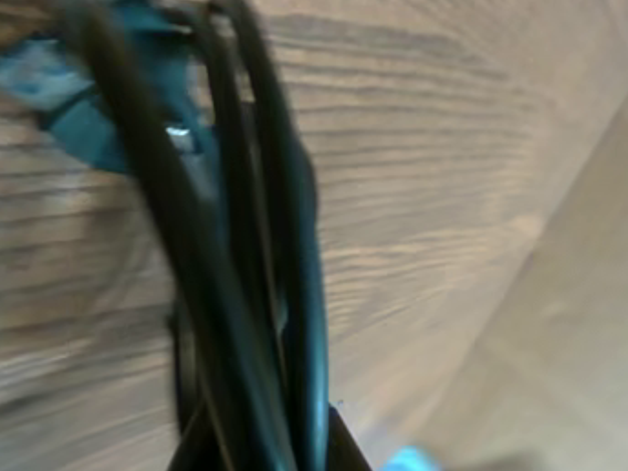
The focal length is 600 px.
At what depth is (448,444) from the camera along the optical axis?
0.952 metres

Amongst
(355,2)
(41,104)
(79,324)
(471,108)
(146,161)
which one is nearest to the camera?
(146,161)

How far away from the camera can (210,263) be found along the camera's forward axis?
0.061 meters

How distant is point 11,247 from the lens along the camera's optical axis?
0.497 ft

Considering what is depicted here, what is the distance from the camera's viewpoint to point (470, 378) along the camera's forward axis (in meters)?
0.921

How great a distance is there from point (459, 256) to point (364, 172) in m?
0.270

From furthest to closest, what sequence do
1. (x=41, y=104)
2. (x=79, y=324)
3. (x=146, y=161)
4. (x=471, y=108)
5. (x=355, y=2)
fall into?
(x=471, y=108), (x=355, y=2), (x=79, y=324), (x=41, y=104), (x=146, y=161)

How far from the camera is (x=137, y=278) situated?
0.199 metres

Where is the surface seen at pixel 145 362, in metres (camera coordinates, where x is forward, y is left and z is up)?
(0.231, 0.066, -0.049)

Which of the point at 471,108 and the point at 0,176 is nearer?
the point at 0,176

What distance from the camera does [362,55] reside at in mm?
231

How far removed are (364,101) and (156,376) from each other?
0.472ft

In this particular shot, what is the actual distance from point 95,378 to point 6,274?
0.070 meters

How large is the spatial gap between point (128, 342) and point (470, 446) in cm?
83.2

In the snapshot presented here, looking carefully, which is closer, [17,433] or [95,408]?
[17,433]

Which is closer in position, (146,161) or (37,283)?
(146,161)

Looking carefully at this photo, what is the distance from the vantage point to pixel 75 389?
0.677ft

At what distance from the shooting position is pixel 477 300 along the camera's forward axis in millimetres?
722

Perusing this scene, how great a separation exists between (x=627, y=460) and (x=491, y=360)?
0.214 m

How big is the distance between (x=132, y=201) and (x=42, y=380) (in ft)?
0.220

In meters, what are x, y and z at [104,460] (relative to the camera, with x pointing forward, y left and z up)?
(0.248, 0.088, -0.094)

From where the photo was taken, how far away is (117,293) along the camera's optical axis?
19.5 cm

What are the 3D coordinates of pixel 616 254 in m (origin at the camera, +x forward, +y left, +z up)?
(0.792, -0.400, -0.025)
